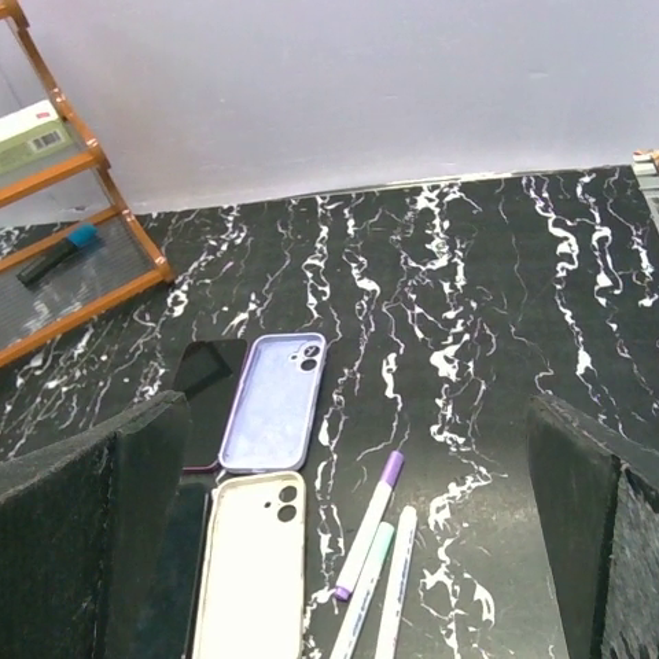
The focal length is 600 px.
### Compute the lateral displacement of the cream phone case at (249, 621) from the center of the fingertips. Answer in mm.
left by 90 millimeters

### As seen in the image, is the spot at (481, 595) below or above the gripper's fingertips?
below

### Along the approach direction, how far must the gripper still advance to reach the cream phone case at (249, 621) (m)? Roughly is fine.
0.04 meters

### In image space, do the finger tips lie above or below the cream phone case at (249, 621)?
above

